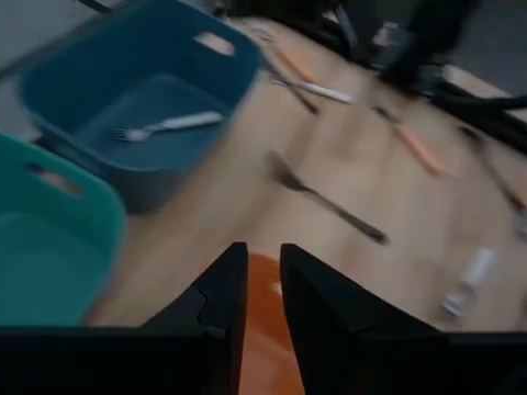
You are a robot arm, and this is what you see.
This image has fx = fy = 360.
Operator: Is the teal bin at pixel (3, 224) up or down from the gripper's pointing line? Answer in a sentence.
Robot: In the end effector's frame, pointing straight at the teal bin at pixel (3, 224) requires the gripper to move down.
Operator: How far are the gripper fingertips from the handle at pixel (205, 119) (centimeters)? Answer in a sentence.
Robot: The handle at pixel (205, 119) lies roughly 44.2 cm from the fingertips.
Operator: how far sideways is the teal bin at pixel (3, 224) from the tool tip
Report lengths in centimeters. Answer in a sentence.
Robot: Compared with the fingertips, the teal bin at pixel (3, 224) sits off to the side by 26.2 cm left.
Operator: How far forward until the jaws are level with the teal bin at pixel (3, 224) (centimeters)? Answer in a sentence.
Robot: Projected onto the approach axis, the distance from the fingertips to the teal bin at pixel (3, 224) comes to 25.2 cm.
